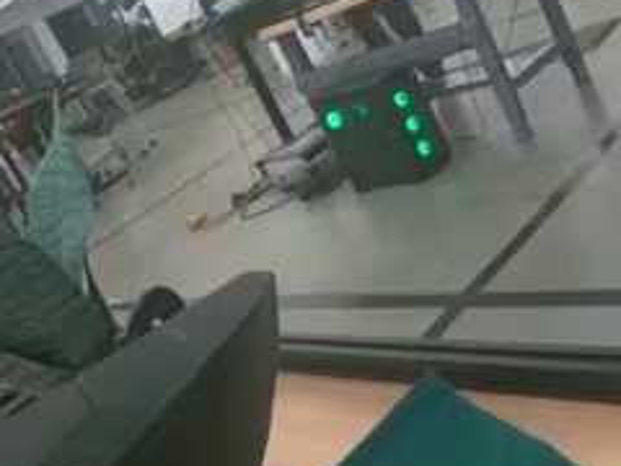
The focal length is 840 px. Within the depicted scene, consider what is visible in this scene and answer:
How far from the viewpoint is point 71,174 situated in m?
0.504

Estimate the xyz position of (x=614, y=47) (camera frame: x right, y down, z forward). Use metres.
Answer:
(0.995, -0.604, 2.594)

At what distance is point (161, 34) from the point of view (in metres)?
3.152

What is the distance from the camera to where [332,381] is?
21.89 inches

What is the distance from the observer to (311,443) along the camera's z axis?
0.497 metres

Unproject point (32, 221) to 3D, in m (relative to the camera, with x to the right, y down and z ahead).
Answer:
(-0.154, -0.008, 0.492)

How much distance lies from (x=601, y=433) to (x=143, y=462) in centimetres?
33.7

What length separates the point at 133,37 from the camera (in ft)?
10.411

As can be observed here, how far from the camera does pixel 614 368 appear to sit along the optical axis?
0.384 m

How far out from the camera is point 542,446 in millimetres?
364

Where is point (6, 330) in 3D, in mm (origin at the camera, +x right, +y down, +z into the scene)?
(-153, 48, 451)

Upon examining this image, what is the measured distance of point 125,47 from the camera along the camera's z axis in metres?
3.190

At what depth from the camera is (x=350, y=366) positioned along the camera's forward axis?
0.554 m

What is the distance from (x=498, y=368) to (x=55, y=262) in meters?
0.236
